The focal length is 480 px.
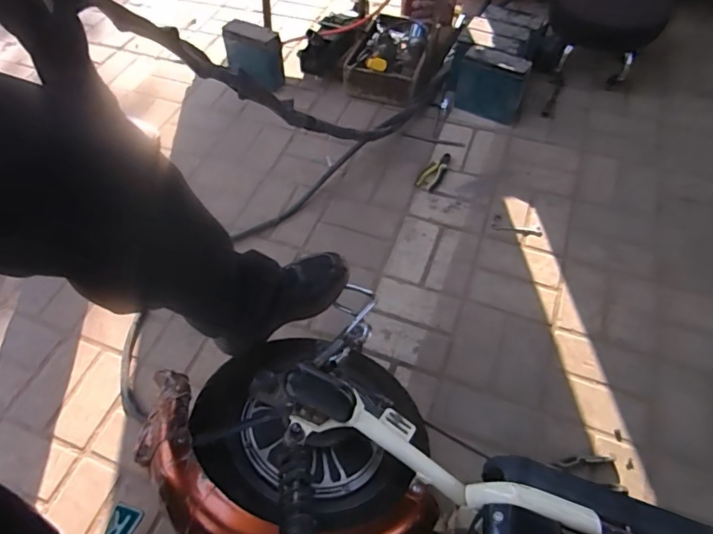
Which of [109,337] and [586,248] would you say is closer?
[109,337]

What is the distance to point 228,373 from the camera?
2.449 ft

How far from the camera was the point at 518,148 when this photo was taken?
1348 millimetres

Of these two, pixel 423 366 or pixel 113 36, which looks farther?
pixel 113 36

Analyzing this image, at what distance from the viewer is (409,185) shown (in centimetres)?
124.4

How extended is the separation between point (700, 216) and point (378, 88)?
893 mm

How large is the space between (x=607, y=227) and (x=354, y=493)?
0.908 meters

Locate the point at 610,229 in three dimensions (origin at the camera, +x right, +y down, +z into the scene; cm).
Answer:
(60.9, -9.2, 118.1)

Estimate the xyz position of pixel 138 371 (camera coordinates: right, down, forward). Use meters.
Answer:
(-0.455, 0.218, 0.970)

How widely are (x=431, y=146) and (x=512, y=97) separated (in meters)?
0.257

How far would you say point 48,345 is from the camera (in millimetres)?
996

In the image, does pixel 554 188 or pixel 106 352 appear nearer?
pixel 106 352

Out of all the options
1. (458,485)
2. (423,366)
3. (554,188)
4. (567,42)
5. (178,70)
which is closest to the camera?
(458,485)

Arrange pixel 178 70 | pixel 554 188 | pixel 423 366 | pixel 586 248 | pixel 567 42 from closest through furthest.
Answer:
pixel 423 366 < pixel 586 248 < pixel 554 188 < pixel 567 42 < pixel 178 70

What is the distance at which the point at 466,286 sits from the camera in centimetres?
109.3

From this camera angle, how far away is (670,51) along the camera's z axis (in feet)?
4.733

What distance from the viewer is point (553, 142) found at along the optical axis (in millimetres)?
1361

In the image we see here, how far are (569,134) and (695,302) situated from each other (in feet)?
1.846

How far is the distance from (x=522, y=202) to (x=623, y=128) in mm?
445

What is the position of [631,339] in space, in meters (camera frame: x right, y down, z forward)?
(0.568, 0.150, 1.019)

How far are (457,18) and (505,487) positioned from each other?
62.44 inches

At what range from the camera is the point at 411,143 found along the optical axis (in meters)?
1.338

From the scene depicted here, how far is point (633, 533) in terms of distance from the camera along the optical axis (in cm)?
57.3
